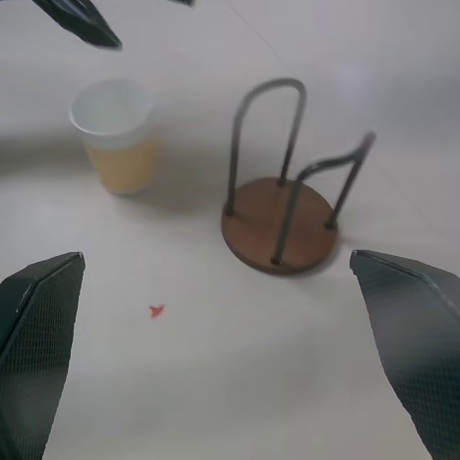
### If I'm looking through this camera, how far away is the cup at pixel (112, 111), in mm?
Its depth is about 358 millimetres.

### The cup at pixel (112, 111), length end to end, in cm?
10.3 centimetres.

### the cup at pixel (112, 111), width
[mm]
Around 63 millimetres, I'd say.

